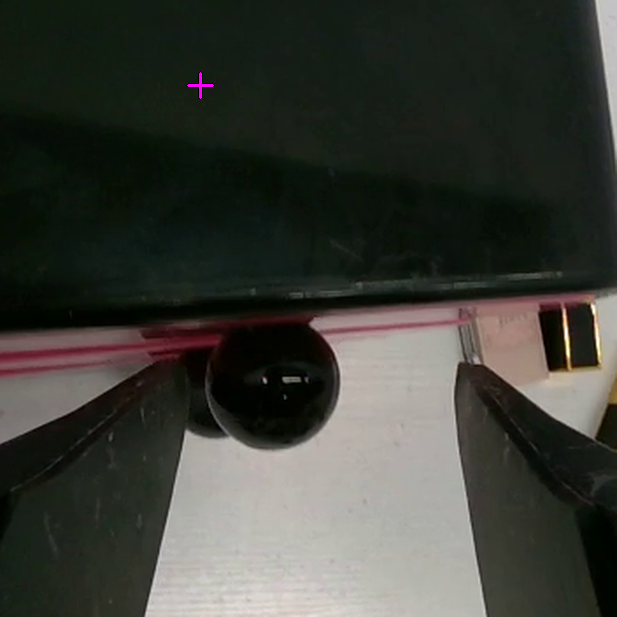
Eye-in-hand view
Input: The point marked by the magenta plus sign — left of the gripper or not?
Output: yep
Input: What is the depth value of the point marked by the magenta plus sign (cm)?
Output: about 12.8 centimeters
